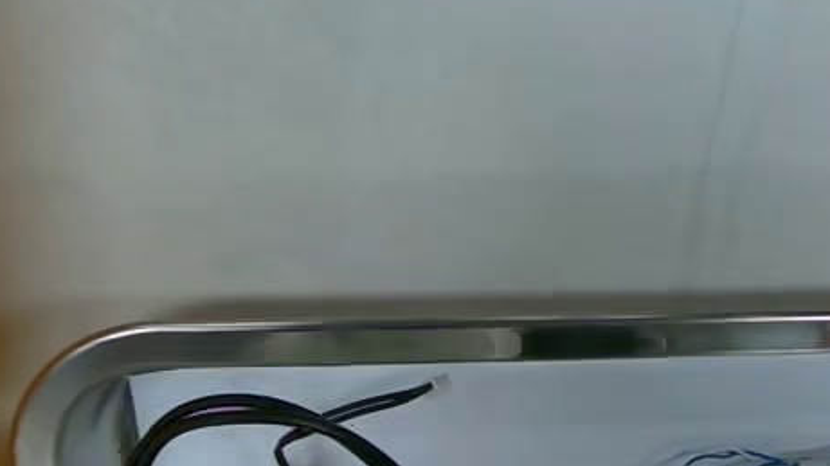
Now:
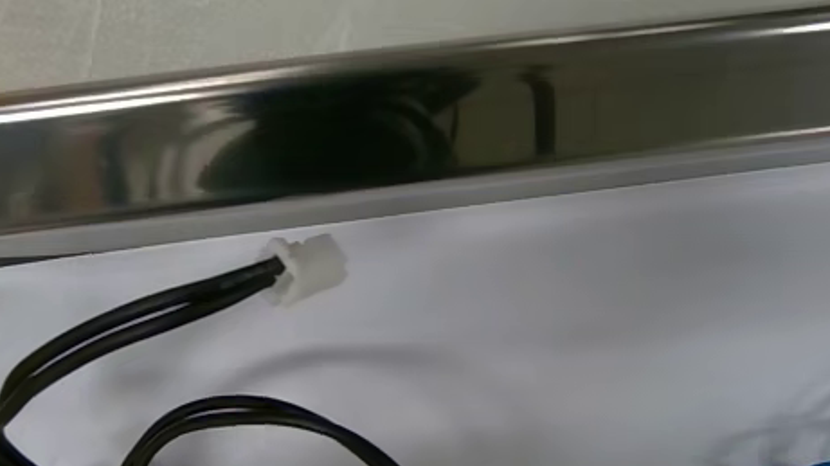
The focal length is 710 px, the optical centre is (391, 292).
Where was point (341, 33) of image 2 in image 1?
[447, 273]
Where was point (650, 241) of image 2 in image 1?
[576, 376]
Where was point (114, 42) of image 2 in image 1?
[346, 267]
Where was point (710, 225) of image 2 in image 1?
[605, 371]
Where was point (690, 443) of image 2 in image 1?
out of view
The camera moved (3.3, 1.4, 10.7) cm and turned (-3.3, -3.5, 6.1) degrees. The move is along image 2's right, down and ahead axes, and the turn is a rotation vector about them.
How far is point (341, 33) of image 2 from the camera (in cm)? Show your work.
Same point in image 1: (447, 273)
Lens distortion: small
With the camera's turn undone = (447, 273) rotated by (3.3, 3.5, -6.1) degrees = (487, 224)
Shift in y = 224 - 33 = 191 px
Pixels from centre = 224 - 292 = -68 px
Depth = (focal length * move down - pixels from centre * move ahead) / shift = (710 * 1.4 - (-68) * 10.7) / 191 = (994 - (-727.6)) / 191 = 1721.6 / 191 = 9.0 cm
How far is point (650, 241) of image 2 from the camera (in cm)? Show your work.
Same point in image 1: (576, 376)
Lens distortion: small
With the camera's turn undone = (576, 376) rotated by (3.3, 3.5, -6.1) degrees = (628, 313)
Shift in y = 313 - 241 = 72 px
Pixels from centre = 313 - 292 = 21 px
Depth = (focal length * move down - pixels from centre * move ahead) / shift = (710 * 1.4 - 21 * 10.7) / 72 = (994 - 224.7) / 72 = 769.3 / 72 = 10.7 cm
